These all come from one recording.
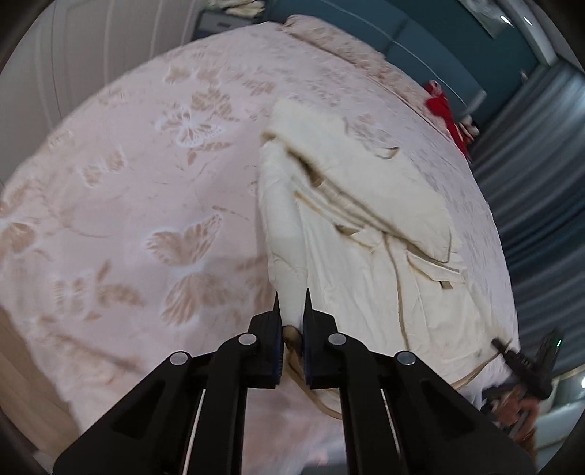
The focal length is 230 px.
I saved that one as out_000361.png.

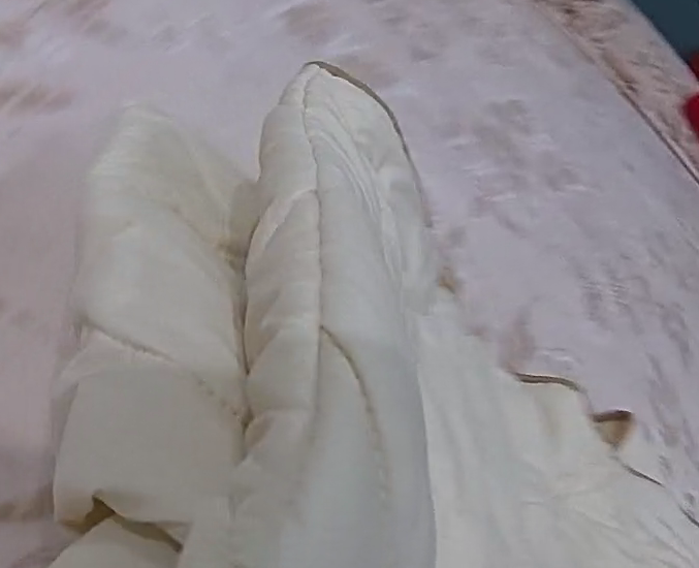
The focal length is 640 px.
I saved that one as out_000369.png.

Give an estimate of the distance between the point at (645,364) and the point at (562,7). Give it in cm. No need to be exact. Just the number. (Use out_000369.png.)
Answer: 106
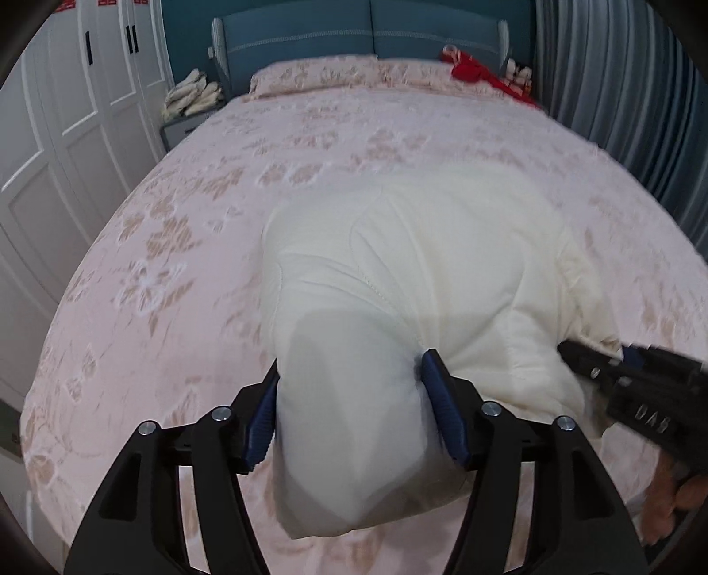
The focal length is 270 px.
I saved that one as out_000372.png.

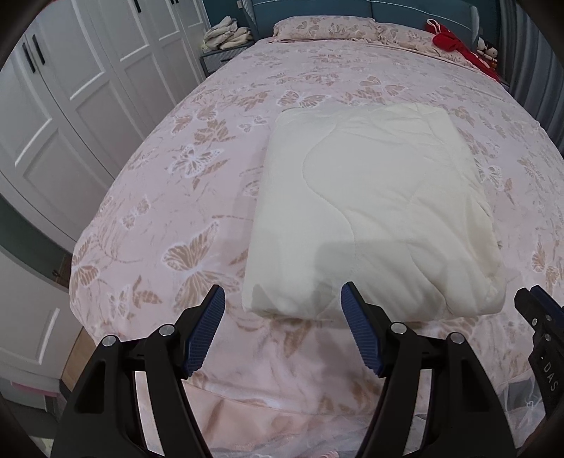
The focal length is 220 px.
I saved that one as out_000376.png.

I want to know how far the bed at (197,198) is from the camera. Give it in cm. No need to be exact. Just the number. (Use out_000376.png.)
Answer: 34
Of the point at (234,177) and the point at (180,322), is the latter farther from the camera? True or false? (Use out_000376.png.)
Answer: false
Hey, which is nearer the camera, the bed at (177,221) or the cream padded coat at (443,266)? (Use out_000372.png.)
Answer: cream padded coat
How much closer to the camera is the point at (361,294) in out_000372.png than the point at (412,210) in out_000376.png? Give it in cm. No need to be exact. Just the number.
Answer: 2
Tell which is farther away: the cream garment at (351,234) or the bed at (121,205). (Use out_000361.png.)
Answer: cream garment
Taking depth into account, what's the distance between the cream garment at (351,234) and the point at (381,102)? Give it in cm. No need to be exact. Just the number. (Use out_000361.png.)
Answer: 90
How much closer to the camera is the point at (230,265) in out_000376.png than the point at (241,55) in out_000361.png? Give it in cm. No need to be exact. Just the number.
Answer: 27
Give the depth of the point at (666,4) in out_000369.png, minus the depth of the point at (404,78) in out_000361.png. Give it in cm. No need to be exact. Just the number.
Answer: 46
